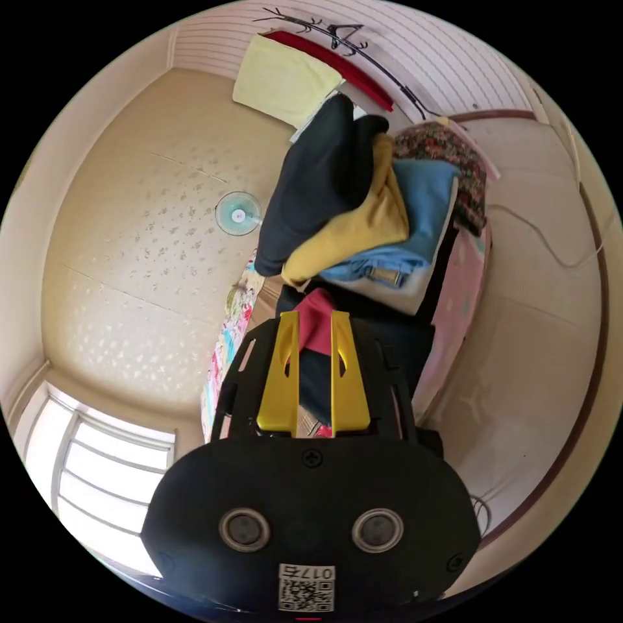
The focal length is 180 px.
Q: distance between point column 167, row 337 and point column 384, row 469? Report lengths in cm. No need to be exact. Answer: 223
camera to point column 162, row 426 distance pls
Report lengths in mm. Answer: 1615
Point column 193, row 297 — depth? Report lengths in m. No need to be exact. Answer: 1.62
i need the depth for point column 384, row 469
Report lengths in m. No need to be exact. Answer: 0.04
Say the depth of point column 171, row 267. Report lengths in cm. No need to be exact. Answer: 142
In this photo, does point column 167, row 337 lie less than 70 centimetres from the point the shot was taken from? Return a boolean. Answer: False
